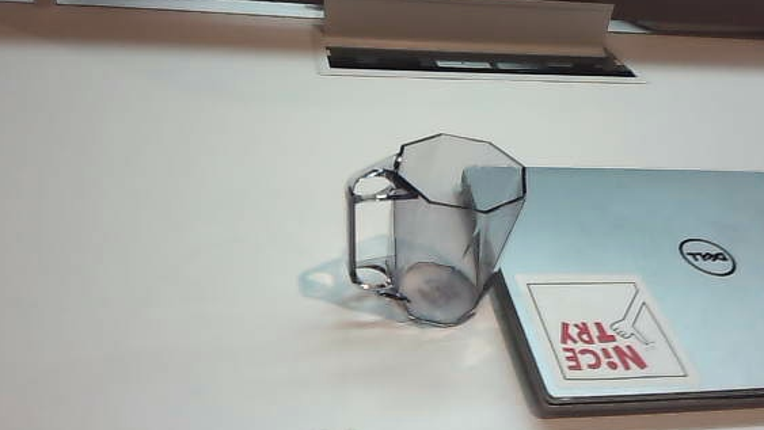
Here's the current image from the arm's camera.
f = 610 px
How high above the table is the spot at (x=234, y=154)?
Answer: Its height is 0.000 m.
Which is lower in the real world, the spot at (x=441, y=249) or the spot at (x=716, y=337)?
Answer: It's the spot at (x=716, y=337).
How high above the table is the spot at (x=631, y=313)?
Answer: It's 0.022 m up.
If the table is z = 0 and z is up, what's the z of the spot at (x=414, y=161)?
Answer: Its height is 0.093 m.
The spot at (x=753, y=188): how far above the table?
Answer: It's 0.021 m up.
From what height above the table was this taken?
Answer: It's 0.302 m up.
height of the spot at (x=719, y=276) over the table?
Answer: It's 0.021 m up.
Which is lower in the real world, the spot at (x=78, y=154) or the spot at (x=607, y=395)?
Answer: It's the spot at (x=78, y=154).
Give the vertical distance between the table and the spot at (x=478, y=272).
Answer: Its height is 0.050 m.
